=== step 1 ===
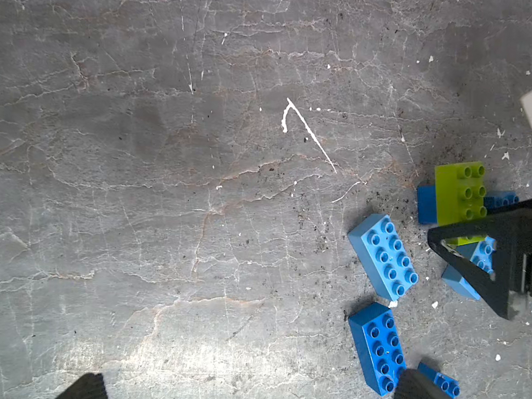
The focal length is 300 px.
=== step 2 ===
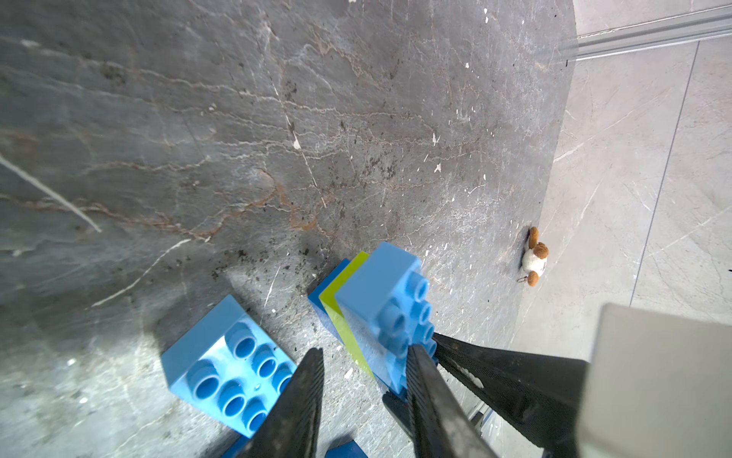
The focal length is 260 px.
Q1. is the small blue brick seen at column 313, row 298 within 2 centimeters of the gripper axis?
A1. no

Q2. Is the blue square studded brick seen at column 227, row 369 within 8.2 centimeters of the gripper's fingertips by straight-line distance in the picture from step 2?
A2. yes

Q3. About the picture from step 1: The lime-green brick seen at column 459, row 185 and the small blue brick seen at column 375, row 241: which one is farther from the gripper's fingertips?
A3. the lime-green brick

